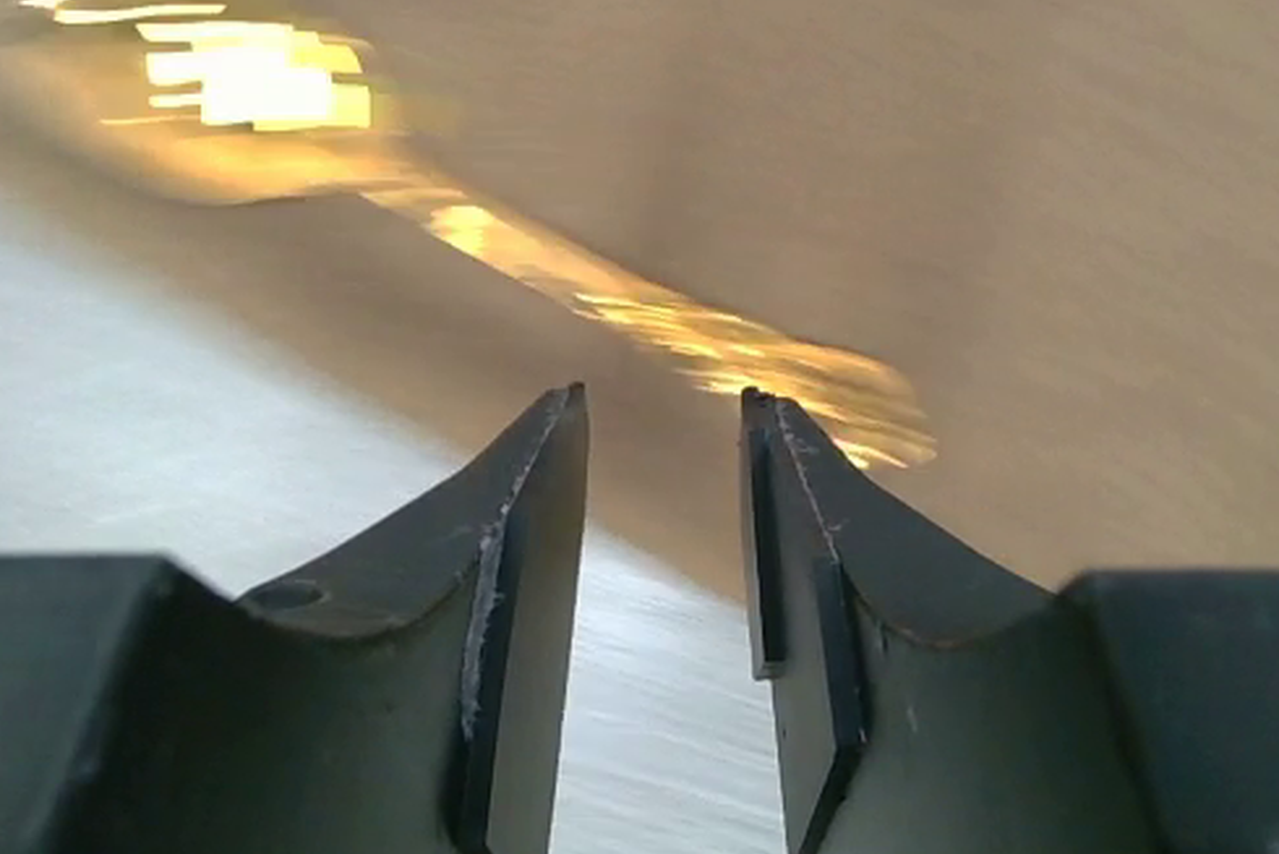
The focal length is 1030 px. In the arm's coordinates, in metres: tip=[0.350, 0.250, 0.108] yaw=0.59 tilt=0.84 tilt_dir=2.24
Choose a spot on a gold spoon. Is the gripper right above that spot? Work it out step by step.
Gold spoon: pixel (202, 87)
Going straight down, the gripper lands at: (706, 363)
Gap right in the picture ≈ -0.121 m
Gap up in the picture ≈ 0.064 m
Picture right, in the arm's axes = (cos(yaw), sin(yaw)) = (cos(0.59), sin(0.59)) = (0.831, 0.556)
Picture up, in the arm's axes = (-sin(yaw), cos(yaw)) = (-0.556, 0.831)
Move = gap right * picture right + gap up * picture up = -0.121 * (0.831, 0.556) + 0.064 * (-0.556, 0.831) = (-0.136, -0.014) m
Target = tip + move = (0.350, 0.250) + (-0.136, -0.014) = (0.214, 0.236) m
Length of the move = sqrt((-0.136)^2 + (-0.014)^2) = 0.137 m
Lined up (within 0.02 m)? 0.137 >= 0.02, so no
